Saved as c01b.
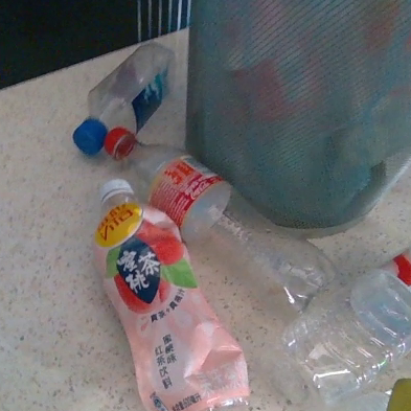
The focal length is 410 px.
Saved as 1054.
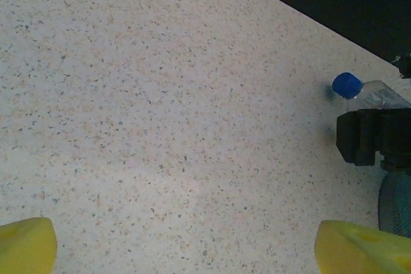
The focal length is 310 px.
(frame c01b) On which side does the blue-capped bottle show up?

Left

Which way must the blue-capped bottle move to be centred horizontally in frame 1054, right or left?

Left

